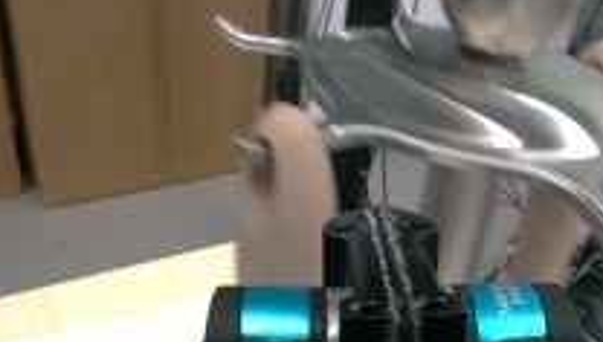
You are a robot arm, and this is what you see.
<question>What's the difference between how far the spot at (192, 189) is and how far the spot at (540, 111) is from the camera (meters)? Tell me briefly.</question>
<answer>1.97 metres more distance.</answer>
<question>Find the distance between the spot at (56, 239) and the spot at (204, 146). Use meters. Tell me briefly.</question>
<answer>Around 0.56 metres, point to point.</answer>
<question>Determine whether the spot at (424, 302) or the spot at (56, 239) is closer to the camera. Answer in a sentence.</question>
<answer>The spot at (424, 302) is nearer the lens.</answer>
<question>Where along the depth axis is the spot at (215, 62), counting from the camera (meters)? Tell me briefly.</question>
<answer>1.99 metres, roughly.</answer>
<question>For this image, determine the depth of the spot at (218, 36). Use meters. Tell me briefly.</question>
<answer>Somewhere near 1.96 metres.</answer>
<question>How far back from the lens is the spot at (204, 146) (meters)? Tell me briefly.</question>
<answer>Depth: 2.10 metres.</answer>
